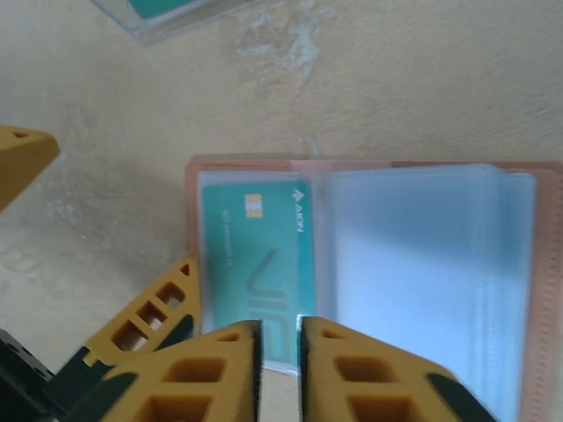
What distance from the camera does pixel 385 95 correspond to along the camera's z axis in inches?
5.47

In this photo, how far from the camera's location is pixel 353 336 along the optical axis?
78 mm

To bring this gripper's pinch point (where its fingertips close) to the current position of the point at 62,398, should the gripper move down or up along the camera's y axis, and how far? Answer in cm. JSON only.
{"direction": "down", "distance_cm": 2.6}

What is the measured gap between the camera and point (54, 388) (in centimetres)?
10.9

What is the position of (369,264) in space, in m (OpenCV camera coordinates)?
(0.036, 0.022, 0.140)

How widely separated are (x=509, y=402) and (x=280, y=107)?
14.7 centimetres

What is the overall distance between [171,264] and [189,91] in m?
0.094

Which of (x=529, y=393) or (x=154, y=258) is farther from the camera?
(x=154, y=258)

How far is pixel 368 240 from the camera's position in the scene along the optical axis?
0.139 meters

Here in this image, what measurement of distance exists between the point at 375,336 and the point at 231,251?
75 mm

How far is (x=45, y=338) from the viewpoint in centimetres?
25.6

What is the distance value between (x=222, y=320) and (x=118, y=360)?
2.52 inches

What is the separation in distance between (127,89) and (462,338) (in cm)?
20.2

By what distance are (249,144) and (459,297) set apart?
0.110 m

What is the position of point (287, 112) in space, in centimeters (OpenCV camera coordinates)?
(0.4, -4.4, 15.7)

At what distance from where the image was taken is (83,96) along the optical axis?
0.208 meters

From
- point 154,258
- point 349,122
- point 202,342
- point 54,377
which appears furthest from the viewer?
point 154,258

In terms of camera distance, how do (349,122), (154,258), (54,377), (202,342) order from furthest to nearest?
(154,258) > (349,122) > (54,377) > (202,342)

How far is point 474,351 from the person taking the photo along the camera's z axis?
0.413 ft

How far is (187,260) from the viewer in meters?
0.157

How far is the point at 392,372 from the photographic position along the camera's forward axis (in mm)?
66

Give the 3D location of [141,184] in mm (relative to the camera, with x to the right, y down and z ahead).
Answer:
(-79, -14, 198)

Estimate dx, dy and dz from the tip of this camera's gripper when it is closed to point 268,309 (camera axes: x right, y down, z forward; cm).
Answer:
(-0.6, 1.4, 7.0)

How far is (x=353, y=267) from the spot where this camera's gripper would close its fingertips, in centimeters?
5.8

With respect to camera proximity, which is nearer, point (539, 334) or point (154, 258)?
point (539, 334)

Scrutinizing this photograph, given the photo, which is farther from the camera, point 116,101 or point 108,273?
point 108,273

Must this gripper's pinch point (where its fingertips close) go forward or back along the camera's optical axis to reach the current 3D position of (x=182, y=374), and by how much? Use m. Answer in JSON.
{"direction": "back", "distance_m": 0.022}
